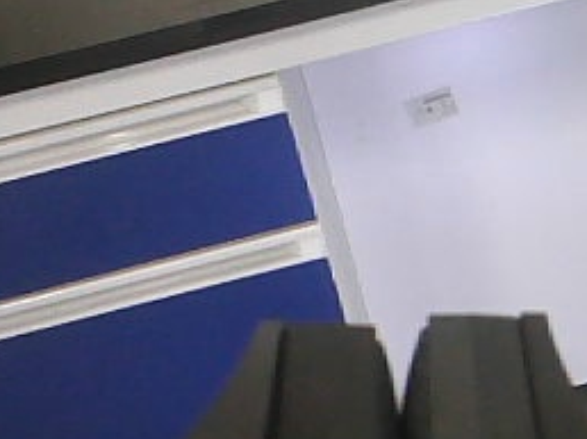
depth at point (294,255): 102 centimeters
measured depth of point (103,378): 106 centimeters
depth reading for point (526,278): 144 centimeters
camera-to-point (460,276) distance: 144 centimeters
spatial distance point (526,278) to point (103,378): 61 centimeters
